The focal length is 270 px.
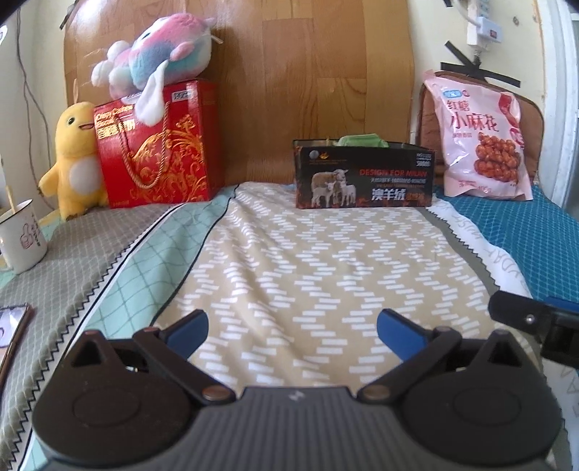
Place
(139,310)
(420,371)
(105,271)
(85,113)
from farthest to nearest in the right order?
(85,113) → (105,271) → (139,310) → (420,371)

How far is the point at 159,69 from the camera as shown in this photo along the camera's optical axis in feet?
0.882

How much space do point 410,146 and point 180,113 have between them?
0.360 meters

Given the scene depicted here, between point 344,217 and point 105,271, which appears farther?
point 344,217

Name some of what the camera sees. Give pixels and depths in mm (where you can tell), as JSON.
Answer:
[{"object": "white mug", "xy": [21, 235]}, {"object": "yellow duck plush", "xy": [74, 159], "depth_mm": 335}, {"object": "black open-topped box", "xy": [363, 180], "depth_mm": 341}, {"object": "red gift box", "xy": [155, 152], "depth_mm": 365}, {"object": "wooden board", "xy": [307, 72], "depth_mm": 392}, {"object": "green packet", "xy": [362, 140]}]

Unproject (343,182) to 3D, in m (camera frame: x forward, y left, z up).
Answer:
(0.341, -0.063, 0.086)

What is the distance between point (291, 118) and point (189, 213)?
250mm

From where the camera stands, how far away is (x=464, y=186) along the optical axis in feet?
1.232

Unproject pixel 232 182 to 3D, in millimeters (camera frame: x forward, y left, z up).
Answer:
(495, 122, 127)

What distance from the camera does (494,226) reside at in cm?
27.8

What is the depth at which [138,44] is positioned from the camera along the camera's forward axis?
0.841 ft

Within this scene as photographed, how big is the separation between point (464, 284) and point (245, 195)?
316 mm

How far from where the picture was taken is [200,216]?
1.118 ft

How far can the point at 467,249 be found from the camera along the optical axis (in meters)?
0.242

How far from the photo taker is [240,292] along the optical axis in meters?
0.200

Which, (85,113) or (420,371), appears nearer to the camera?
(420,371)

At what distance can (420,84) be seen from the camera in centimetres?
40.0

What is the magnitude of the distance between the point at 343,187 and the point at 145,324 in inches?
11.08
